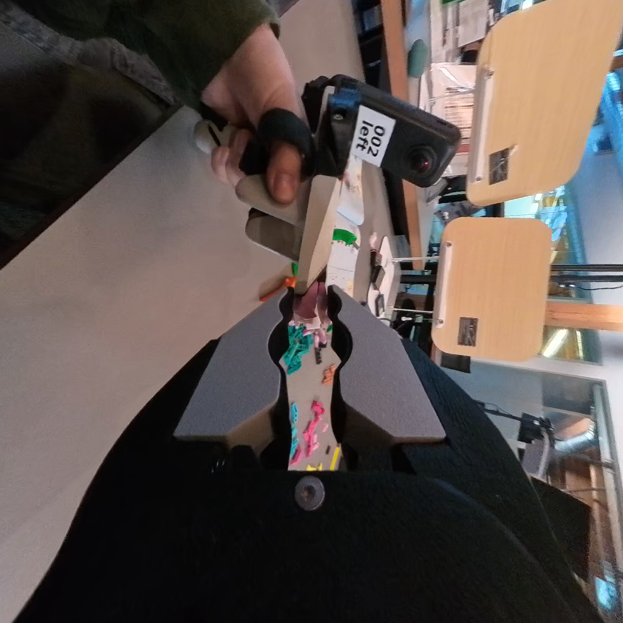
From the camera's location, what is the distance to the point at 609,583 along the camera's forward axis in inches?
97.76

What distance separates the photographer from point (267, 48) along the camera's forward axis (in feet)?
0.51

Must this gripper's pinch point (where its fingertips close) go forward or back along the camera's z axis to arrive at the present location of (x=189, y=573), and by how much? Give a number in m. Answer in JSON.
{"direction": "back", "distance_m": 0.112}

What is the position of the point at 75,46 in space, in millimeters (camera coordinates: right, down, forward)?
(-201, -226, 223)

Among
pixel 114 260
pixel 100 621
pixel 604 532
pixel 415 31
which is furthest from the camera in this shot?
pixel 604 532

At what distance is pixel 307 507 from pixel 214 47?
23.3 centimetres

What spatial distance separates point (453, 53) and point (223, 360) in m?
1.53

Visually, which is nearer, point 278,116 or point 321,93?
point 278,116

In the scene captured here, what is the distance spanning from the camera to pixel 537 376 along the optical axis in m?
3.43

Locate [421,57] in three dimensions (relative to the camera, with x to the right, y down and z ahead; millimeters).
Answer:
(206, -476, 491)

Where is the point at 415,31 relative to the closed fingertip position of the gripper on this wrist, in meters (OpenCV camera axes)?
(0.209, -0.546, 0.370)

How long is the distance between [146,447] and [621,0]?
890 mm

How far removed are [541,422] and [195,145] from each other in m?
1.92

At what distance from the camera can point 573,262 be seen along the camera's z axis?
4.01 meters

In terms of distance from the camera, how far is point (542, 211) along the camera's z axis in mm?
4723

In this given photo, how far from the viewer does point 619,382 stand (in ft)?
9.94

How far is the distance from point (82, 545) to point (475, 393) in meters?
4.38

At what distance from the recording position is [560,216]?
454.6 cm

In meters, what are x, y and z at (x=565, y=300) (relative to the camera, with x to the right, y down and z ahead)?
(3.644, -0.151, 3.751)

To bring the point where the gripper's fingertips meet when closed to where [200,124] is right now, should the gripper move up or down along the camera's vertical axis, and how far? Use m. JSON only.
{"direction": "up", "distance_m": 0.124}

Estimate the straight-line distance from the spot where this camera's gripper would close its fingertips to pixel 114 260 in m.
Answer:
0.14

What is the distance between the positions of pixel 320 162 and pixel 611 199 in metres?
6.21

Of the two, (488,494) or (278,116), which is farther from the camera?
(278,116)

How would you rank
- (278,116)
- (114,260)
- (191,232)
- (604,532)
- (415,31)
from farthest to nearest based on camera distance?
(604,532) → (415,31) → (191,232) → (114,260) → (278,116)

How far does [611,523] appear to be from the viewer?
2.63 meters

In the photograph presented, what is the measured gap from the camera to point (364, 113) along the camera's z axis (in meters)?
0.20

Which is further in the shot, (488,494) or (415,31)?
(415,31)
